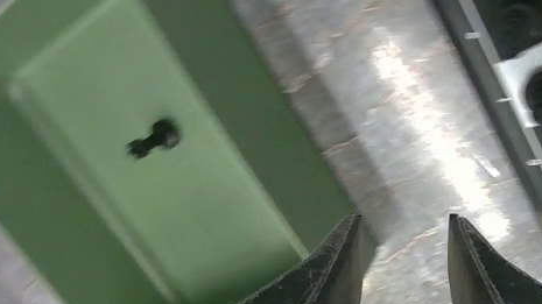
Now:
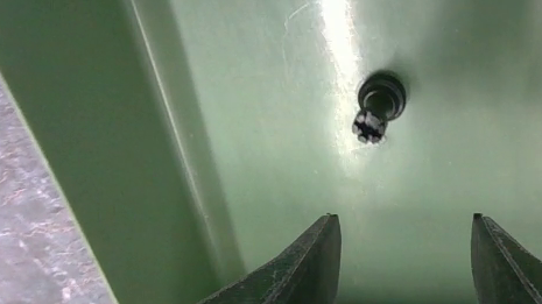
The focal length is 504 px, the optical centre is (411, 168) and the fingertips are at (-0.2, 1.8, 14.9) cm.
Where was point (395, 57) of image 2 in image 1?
[162, 106]
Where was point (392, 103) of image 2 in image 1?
[167, 135]
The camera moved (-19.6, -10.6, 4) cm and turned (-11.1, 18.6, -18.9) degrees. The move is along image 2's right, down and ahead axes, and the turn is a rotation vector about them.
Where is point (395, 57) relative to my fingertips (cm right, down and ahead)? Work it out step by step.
Match in image 1: (162, 106)
Lens distortion: small
With the camera's turn undone = (162, 106) rotated by (11.1, -18.6, 18.9) degrees = (-49, -166)
Shift in x = -49 - 395 = -444 px
Pixels from centre = -49 - 411 = -460 px
Depth = (focal length * move right - pixels from centre * move ahead) / shift = (504 * (-19.6) - (-460) * 4) / (-444) = (-9878.4 - (-1840)) / (-444) = -8038.4 / (-444) = 18.1 cm
Right of the camera = (x - centre x) * depth / focal length = (395 - 411) * 18.1 / 504 = -0.6 cm
Down from the camera = (y - centre y) * depth / focal length = (57 - 168) * 18.1 / 504 = -4.0 cm
From the fingertips = (right, down, depth) - fingertips = (-0.6, -4.0, 18.1) - (-0.2, 1.8, 14.9) = (-0.4, -5.8, 3.2) cm
Between the fingers? no
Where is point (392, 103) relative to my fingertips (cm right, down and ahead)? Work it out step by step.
Match in image 1: (167, 135)
Lens distortion: small
With the camera's turn undone = (167, 135) rotated by (11.1, -18.6, 18.9) degrees = (-50, -124)
Shift in x = -50 - 392 = -442 px
Pixels from centre = -50 - 411 = -461 px
Depth = (focal length * move right - pixels from centre * move ahead) / shift = (504 * (-19.6) - (-461) * 4) / (-442) = (-9878.4 - (-1844)) / (-442) = -8034.4 / (-442) = 18.2 cm
Right of the camera = (x - centre x) * depth / focal length = (392 - 411) * 18.2 / 504 = -0.7 cm
Down from the camera = (y - centre y) * depth / focal length = (103 - 168) * 18.2 / 504 = -2.3 cm
From the fingertips = (right, down, depth) - fingertips = (-0.7, -2.3, 18.2) - (-0.2, 1.8, 14.9) = (-0.5, -4.1, 3.3) cm
Between the fingers? no
